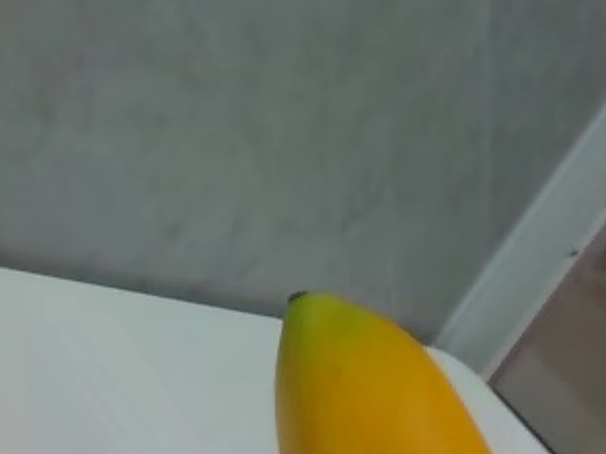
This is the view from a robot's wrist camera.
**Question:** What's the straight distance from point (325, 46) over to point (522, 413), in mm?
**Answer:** Roughly 1478 mm.

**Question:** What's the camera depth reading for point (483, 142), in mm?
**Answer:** Roughly 702 mm.

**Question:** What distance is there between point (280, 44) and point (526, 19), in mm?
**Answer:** Roughly 148 mm.

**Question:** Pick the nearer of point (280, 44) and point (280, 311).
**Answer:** Point (280, 44).

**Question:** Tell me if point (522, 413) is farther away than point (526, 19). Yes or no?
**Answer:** Yes.

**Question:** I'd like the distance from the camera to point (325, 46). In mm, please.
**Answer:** Roughly 599 mm.

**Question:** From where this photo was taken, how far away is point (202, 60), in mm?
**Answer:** Roughly 569 mm.

